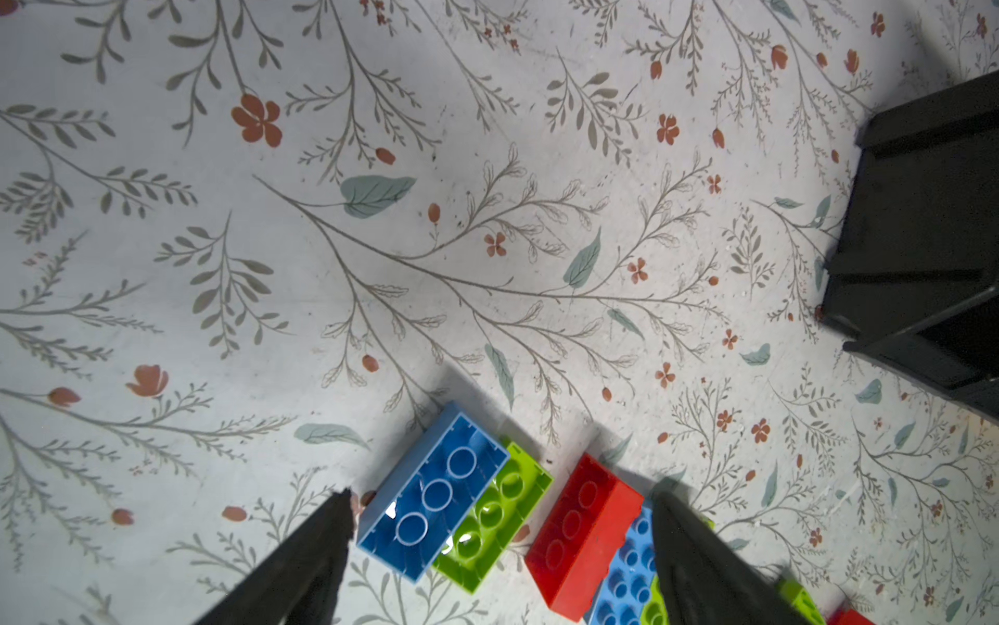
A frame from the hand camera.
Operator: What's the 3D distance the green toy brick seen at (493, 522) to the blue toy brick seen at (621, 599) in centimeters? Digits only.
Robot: 8.1
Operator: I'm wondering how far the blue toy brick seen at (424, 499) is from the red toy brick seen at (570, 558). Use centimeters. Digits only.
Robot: 7.6
